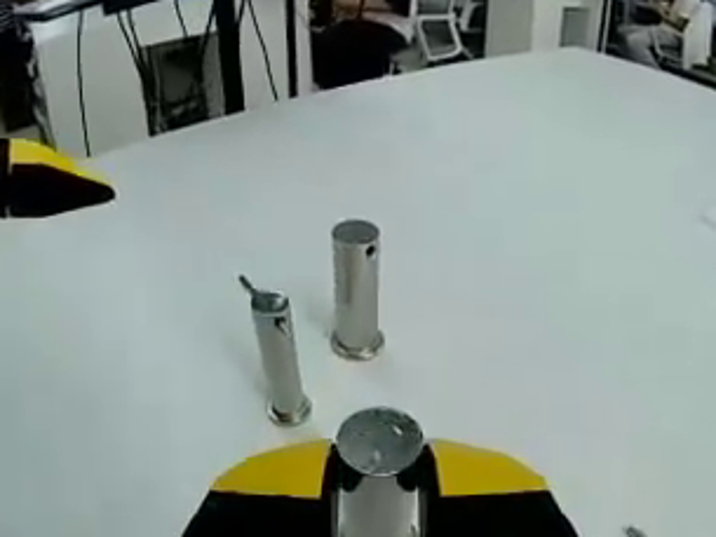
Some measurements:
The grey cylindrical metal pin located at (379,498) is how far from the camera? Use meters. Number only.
0.111
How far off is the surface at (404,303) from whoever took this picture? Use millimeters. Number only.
264
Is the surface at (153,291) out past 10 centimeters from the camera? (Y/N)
Y
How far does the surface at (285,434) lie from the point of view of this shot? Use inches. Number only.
7.7
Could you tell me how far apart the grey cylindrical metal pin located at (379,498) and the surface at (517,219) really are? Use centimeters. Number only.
26.5
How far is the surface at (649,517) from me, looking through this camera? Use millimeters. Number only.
153
